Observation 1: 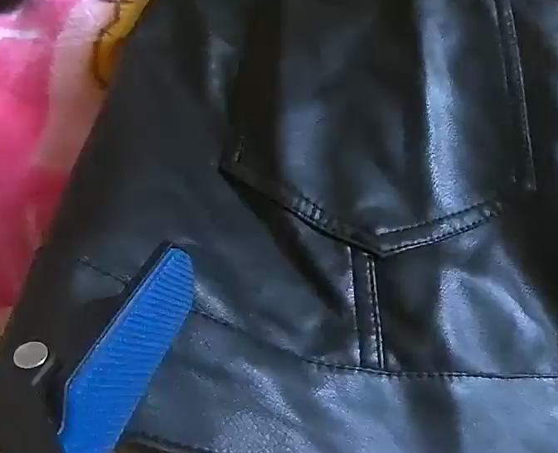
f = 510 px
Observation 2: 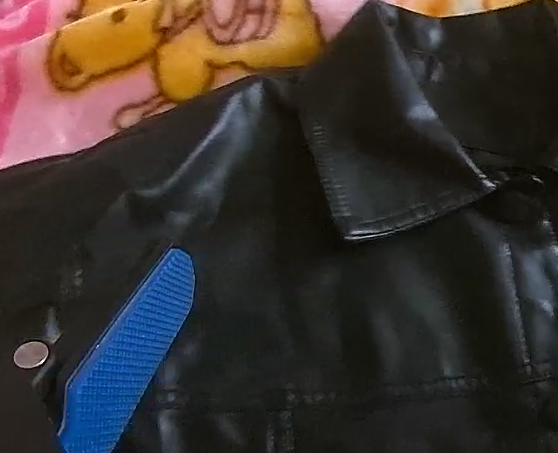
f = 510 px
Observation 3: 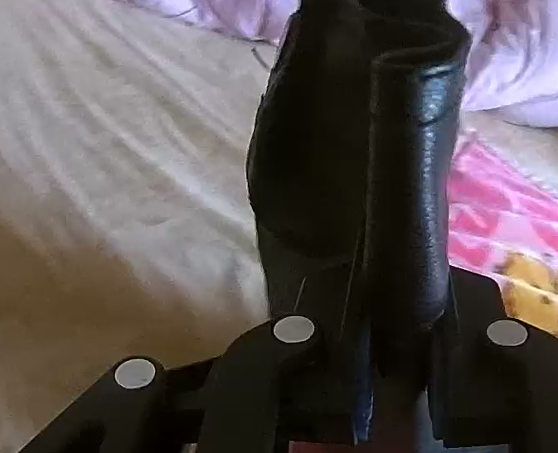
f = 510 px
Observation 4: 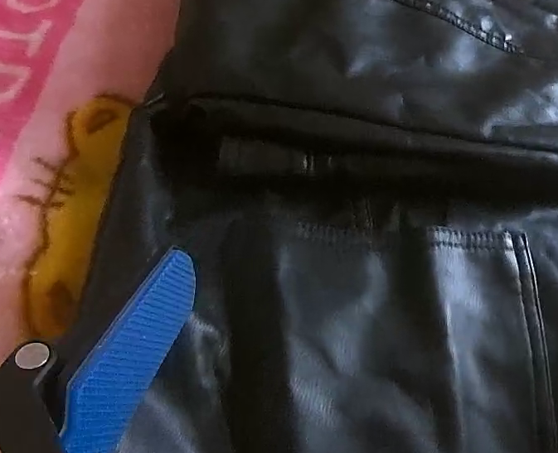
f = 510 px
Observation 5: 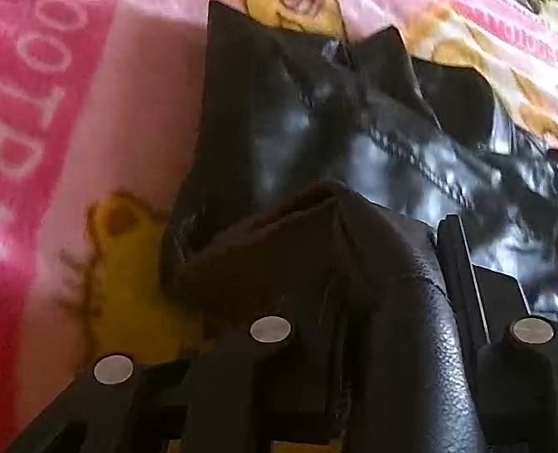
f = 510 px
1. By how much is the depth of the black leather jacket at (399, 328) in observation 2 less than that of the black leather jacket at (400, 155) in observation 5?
13 centimeters
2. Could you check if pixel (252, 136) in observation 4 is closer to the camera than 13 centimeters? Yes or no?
no
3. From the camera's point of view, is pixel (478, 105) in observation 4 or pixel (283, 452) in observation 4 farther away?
pixel (478, 105) in observation 4
